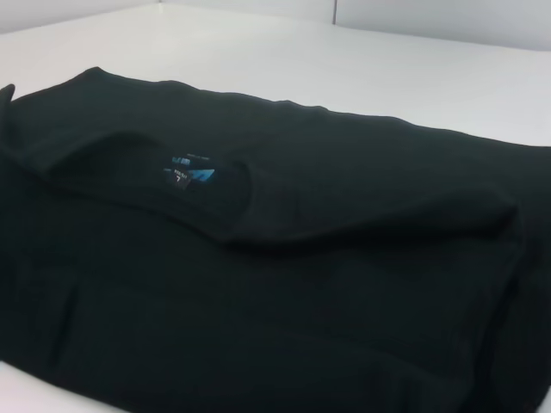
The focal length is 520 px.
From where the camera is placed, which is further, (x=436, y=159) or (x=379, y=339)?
(x=436, y=159)

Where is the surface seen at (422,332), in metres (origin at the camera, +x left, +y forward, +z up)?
(-0.069, 0.256, -0.060)

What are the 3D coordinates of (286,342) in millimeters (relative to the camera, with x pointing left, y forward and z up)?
(-3, 246, -63)

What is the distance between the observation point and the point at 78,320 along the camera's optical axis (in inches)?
9.82

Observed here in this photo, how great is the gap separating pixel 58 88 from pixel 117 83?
6.4 cm

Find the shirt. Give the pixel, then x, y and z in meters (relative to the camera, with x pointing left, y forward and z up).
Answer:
[259, 259], at (0.012, 0.305, -0.030)

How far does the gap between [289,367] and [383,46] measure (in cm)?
68.7

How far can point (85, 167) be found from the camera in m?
0.406

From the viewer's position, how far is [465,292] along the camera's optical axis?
28.3cm

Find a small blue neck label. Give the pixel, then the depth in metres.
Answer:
(190,175), 0.399 metres

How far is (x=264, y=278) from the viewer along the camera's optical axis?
290mm

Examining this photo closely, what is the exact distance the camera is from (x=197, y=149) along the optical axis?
17.57 inches

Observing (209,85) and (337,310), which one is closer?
(337,310)

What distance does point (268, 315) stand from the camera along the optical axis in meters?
0.263

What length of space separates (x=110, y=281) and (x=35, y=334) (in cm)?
4.8

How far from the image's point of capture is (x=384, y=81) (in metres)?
0.645

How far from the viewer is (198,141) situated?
46.0cm

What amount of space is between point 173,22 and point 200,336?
0.818 metres
